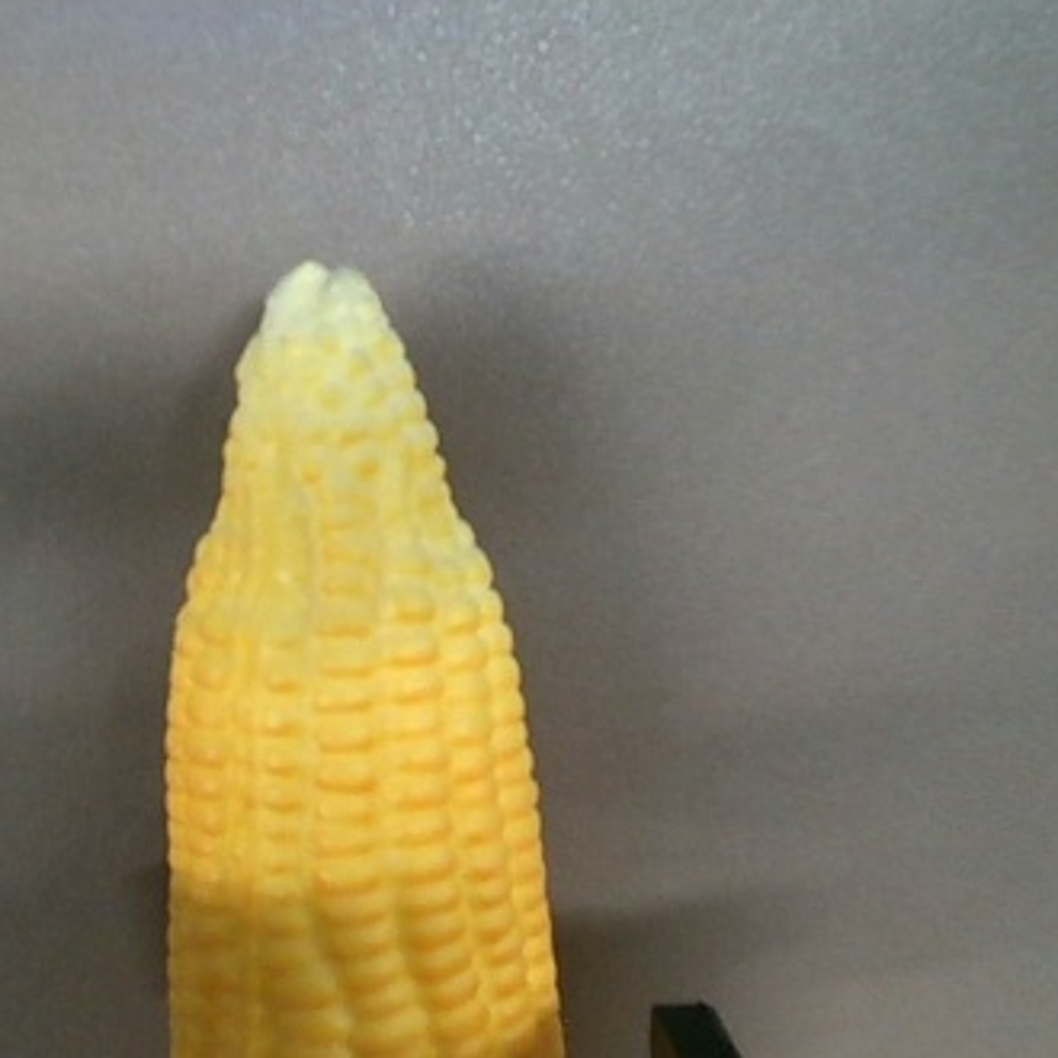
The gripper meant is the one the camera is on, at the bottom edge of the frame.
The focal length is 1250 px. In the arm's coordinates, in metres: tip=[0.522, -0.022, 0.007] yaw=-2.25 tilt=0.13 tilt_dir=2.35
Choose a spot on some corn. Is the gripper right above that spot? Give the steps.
Corn: at (363, 992)
Going straight down, the gripper lands at: (301, 1030)
Gap right in the image ≈ 0.009 m
Gap up in the image ≈ 0.024 m
Image right, in the arm's axes = (cos(yaw), sin(yaw)) = (cos(-2.25), sin(-2.25)) = (-0.628, -0.778)
Image up, in the arm's axes = (-sin(yaw), cos(yaw)) = (0.778, -0.628)
Move = gap right * image right + gap up * image up = 0.009 * (-0.628, -0.778) + 0.024 * (0.778, -0.628) = (0.013, -0.022) m
Target = tip + move = (0.522, -0.022) + (0.013, -0.022) = (0.535, -0.044) m
Distance to move = sqrt(0.013^2 + (-0.022)^2) = 0.026 m
Lined up (within 0.02 m)? 0.026 >= 0.02, so no
